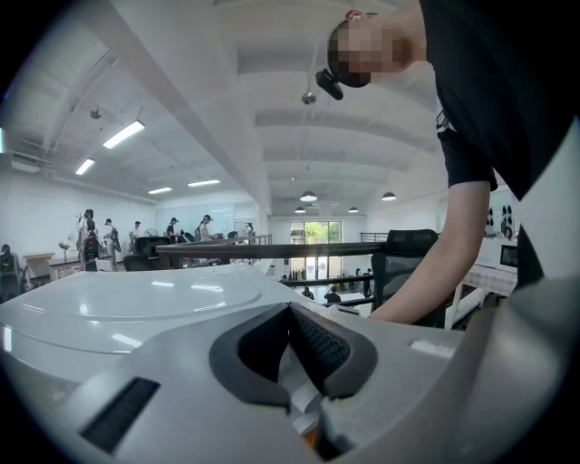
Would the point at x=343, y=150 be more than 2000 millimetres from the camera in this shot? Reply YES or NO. YES.
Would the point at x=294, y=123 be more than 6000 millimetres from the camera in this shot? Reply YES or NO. NO.
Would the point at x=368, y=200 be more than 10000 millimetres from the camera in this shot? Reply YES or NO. NO.
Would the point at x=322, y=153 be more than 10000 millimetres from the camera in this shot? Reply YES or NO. NO.
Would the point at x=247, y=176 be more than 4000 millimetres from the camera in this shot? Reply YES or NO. NO.
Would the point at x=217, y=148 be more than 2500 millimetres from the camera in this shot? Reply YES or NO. NO.
